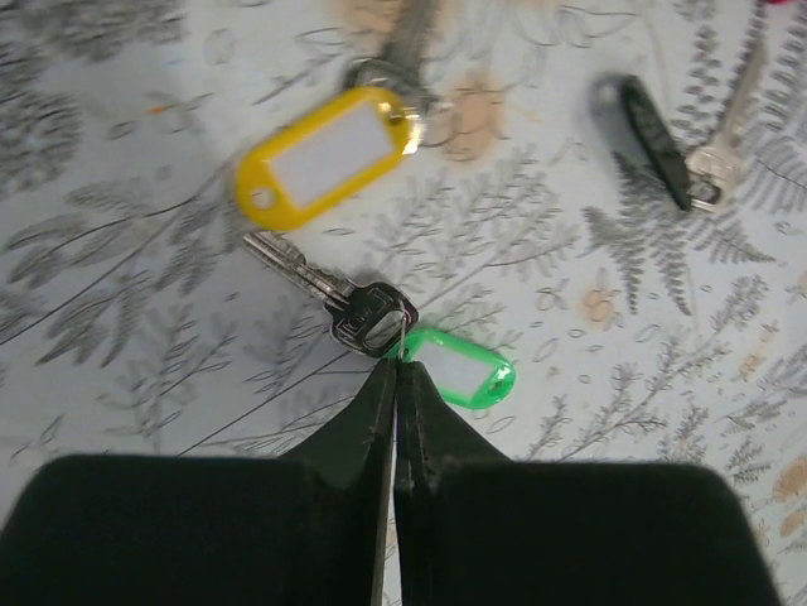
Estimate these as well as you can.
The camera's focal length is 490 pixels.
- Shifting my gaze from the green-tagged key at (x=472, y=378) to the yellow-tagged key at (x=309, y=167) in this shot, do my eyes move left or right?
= left
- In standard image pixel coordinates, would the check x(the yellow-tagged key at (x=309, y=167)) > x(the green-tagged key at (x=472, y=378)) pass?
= no
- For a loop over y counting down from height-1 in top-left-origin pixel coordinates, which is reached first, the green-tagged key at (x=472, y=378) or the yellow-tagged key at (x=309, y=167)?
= the green-tagged key
